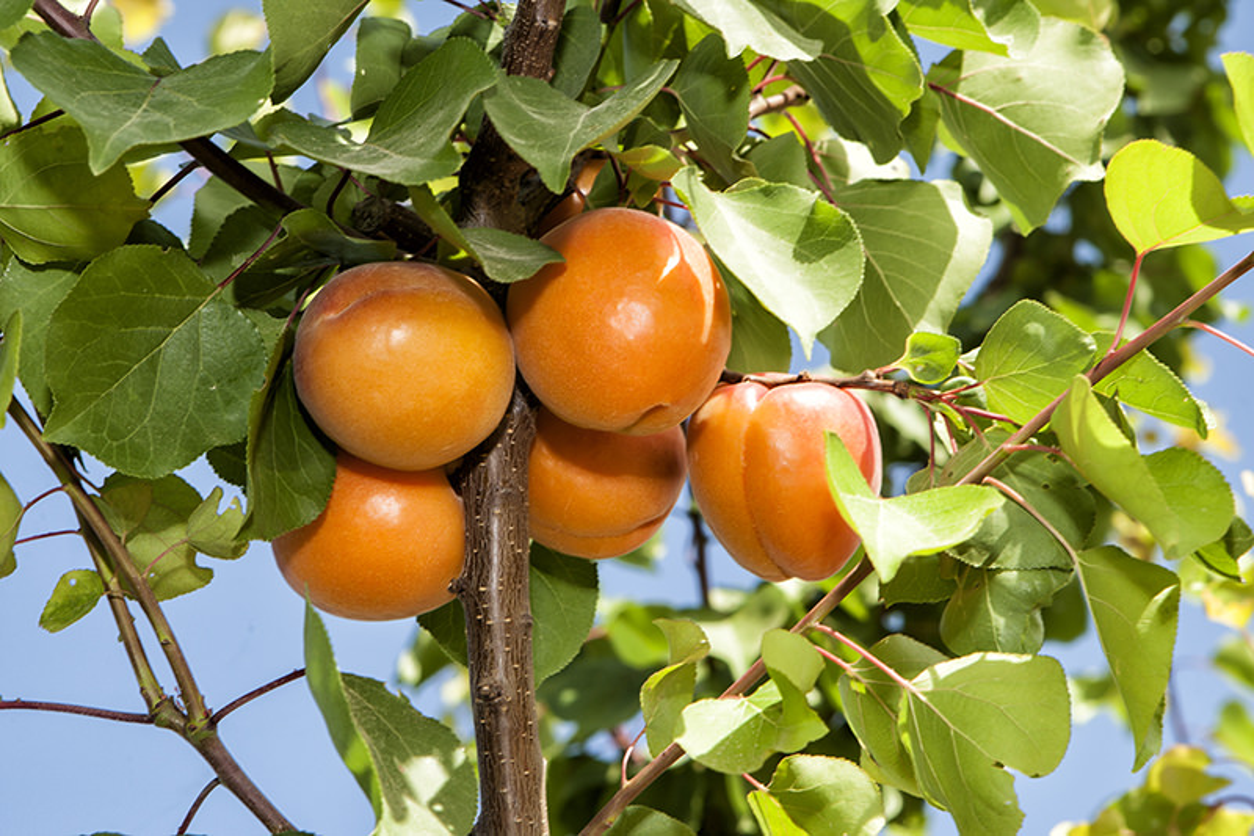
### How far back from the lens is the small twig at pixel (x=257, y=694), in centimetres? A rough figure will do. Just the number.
42

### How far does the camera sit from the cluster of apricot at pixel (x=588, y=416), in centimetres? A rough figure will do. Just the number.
40

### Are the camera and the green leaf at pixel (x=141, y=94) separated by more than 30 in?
No

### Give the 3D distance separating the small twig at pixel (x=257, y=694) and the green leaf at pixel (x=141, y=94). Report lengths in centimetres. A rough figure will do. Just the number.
15

